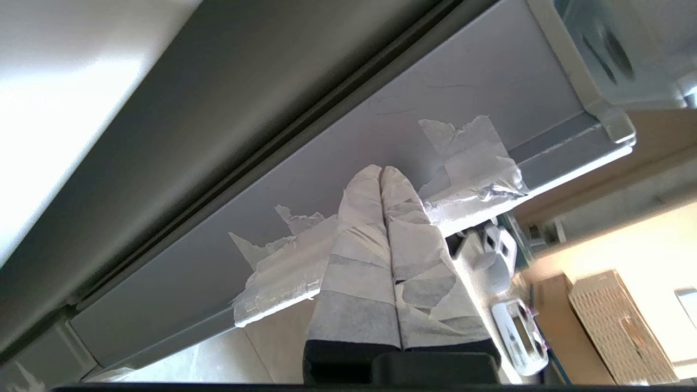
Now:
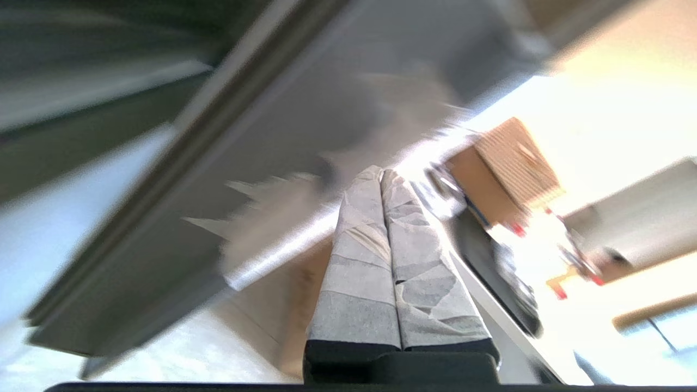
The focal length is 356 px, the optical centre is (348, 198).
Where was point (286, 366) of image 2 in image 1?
out of view
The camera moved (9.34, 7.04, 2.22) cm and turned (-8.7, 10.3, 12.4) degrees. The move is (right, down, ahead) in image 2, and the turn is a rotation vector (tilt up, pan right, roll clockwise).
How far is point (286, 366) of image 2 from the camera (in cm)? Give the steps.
Same point in image 1: out of view, so can't triangulate
Depth by eye: about 131.7 cm
